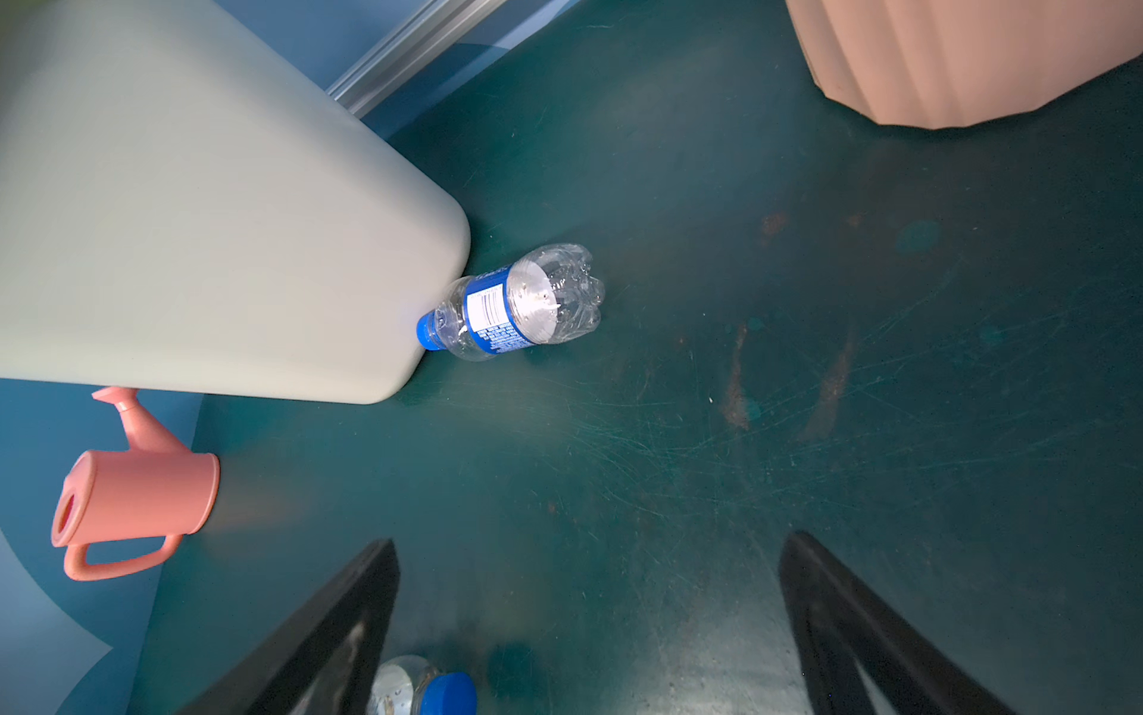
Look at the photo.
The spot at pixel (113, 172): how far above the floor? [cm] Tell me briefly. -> It's 22.0 centimetres up.
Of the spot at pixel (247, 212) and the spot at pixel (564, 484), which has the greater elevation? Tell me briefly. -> It's the spot at pixel (247, 212).
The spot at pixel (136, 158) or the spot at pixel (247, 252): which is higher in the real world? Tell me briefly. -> It's the spot at pixel (136, 158).
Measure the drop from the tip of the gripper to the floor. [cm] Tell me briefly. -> I'd estimate 15.2 centimetres.
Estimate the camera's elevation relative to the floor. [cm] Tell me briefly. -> It's 24.2 centimetres up.
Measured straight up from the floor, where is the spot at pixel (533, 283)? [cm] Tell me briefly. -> It's 5.6 centimetres up.
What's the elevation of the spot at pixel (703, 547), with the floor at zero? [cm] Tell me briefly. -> It's 0.0 centimetres up.
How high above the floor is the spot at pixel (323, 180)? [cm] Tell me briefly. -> It's 14.3 centimetres up.
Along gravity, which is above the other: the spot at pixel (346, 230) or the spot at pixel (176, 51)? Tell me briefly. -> The spot at pixel (176, 51) is higher.
